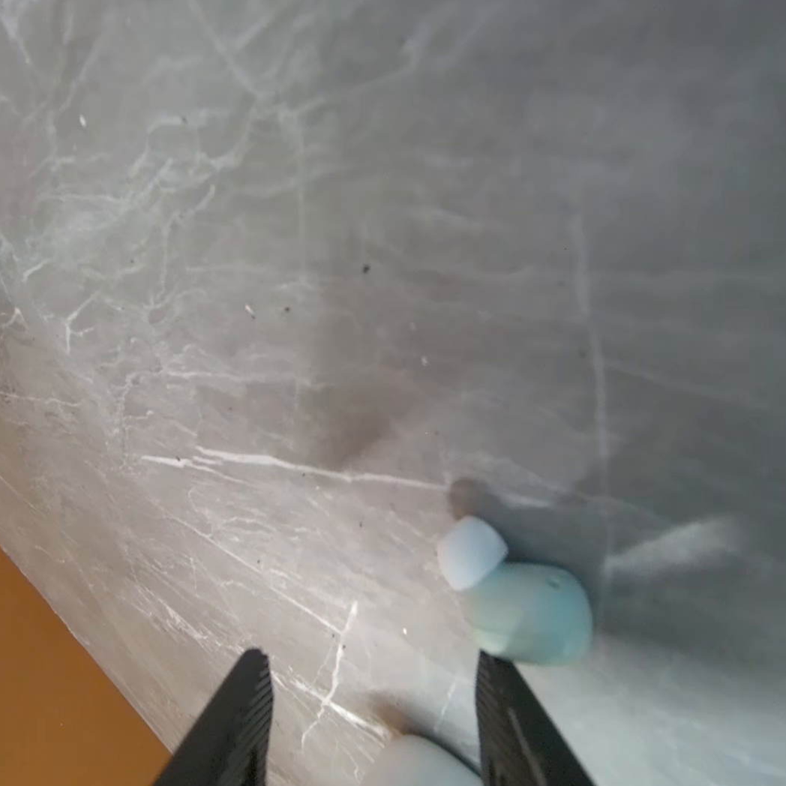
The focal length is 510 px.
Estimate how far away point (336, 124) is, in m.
0.073
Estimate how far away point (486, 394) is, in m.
0.081
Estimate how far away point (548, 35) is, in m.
0.054
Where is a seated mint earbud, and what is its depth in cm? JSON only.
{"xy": [526, 604], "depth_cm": 8.6}
